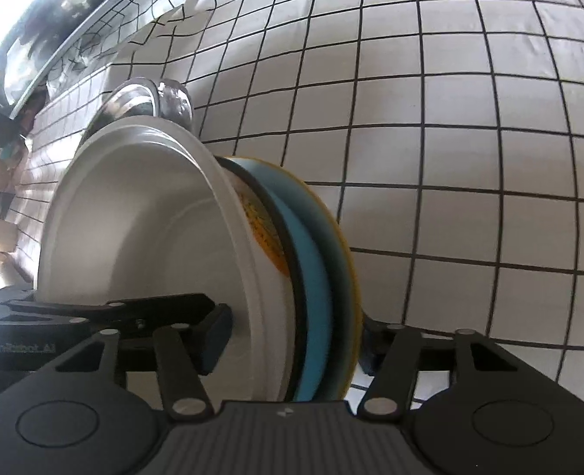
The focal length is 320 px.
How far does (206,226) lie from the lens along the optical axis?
14.0 cm

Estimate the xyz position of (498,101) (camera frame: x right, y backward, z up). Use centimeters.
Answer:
(12.7, -15.6, 8.2)

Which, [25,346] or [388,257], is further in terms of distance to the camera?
[388,257]

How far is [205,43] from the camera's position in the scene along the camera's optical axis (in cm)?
31.0

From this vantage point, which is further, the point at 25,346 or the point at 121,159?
the point at 121,159

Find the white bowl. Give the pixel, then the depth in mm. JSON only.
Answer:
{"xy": [142, 224], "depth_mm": 145}

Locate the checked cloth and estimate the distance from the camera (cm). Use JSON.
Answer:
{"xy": [455, 116], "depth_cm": 17.0}

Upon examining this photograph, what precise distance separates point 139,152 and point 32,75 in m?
0.682

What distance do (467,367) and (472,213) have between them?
118mm

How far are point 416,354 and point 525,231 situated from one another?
118 millimetres

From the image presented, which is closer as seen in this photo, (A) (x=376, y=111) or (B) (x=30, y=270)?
(A) (x=376, y=111)

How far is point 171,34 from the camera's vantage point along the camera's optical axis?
0.333 m

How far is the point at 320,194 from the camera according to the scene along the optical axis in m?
0.208

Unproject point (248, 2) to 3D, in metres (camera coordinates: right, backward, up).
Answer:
(-0.047, -0.290, 0.260)

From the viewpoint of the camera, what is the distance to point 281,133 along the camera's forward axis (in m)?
0.233

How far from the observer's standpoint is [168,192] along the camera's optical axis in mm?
135

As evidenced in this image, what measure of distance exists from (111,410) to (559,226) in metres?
0.201

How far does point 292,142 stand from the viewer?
0.226 meters

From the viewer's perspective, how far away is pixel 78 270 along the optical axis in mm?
138
